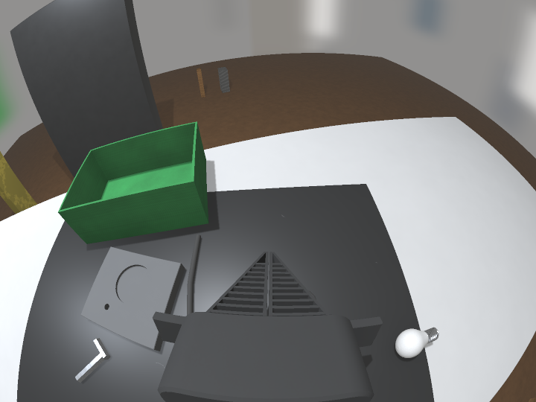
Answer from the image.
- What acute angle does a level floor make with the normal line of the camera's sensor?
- about 48°
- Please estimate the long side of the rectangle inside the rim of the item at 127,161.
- about 17.9 cm
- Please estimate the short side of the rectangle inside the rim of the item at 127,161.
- about 12.6 cm
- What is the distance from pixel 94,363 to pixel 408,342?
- about 29.2 cm
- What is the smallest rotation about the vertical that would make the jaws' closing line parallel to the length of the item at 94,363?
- about 53°
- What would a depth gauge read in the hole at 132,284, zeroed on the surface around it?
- about 0.3 cm
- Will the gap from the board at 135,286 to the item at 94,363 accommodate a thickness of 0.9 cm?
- yes
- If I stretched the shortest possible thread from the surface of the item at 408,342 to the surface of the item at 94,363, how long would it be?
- about 27.0 cm
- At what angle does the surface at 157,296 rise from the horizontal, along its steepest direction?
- about 0°
